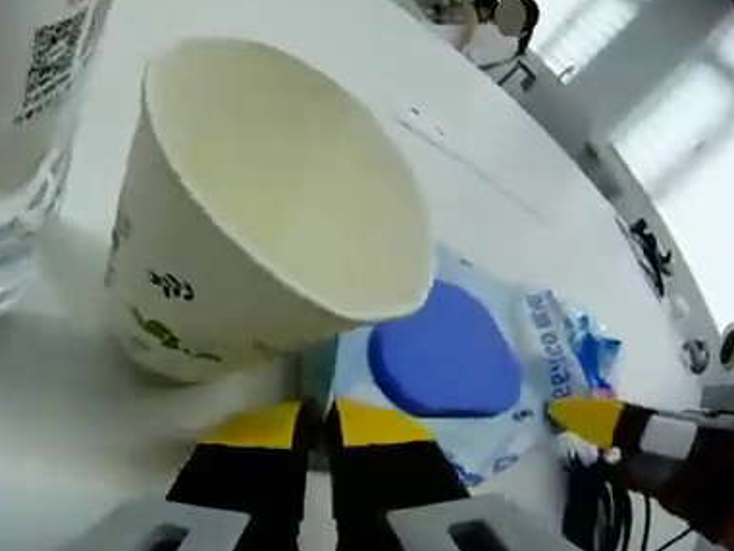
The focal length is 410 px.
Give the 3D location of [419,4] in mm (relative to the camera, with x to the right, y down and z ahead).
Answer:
(460, -2035, 2606)

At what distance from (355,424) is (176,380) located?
0.186ft

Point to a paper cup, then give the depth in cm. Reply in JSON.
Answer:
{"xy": [268, 236], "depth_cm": 11.5}

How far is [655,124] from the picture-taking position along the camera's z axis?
2193mm

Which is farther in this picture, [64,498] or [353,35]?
[353,35]

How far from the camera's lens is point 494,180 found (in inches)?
17.05

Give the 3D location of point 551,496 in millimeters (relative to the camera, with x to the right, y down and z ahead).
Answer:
(120, 143, 213)

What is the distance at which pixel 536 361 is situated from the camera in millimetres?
240

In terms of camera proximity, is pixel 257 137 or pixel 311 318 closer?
pixel 311 318

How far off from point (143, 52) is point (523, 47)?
7.516 feet

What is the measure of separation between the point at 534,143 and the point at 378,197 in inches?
32.33

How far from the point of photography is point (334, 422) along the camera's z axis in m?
0.105

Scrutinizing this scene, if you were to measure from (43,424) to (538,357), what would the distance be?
0.253 metres

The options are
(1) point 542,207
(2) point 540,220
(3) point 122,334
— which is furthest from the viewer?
(1) point 542,207

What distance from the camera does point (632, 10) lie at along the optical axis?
2.338 metres

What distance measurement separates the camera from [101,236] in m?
0.118

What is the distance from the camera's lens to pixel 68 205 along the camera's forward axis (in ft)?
0.372

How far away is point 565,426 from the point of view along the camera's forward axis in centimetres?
20.9
